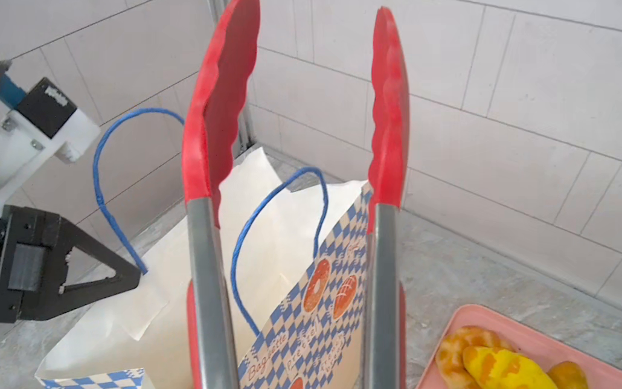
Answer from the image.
Of the surface at column 615, row 41 and the paper bag at pixel column 298, row 310, which is a longer way from the camera? The surface at column 615, row 41 is deeper.
Report the point-to-point distance between the surface at column 586, row 311 and the paper bag at pixel column 298, row 310. Measure in m. Round it. I'd say 0.50 m.
How far does the surface at column 586, row 311 lie from the point of view of this shot, in m? Round it. Estimated at 0.58 m.
Find the depth of the surface at column 311, row 60. Measure in m. Round it. Its depth is about 0.76 m.
Depth estimate for the surface at column 459, row 240, please. Measure in m. Round it. That's 0.70 m.
From where this photo was taken, how far away is the surface at column 35, row 252, in m? Round it. Its depth is about 0.24 m.
From this vantage point, how far off is the surface at column 139, row 26, in m? Round it. About 0.71 m.
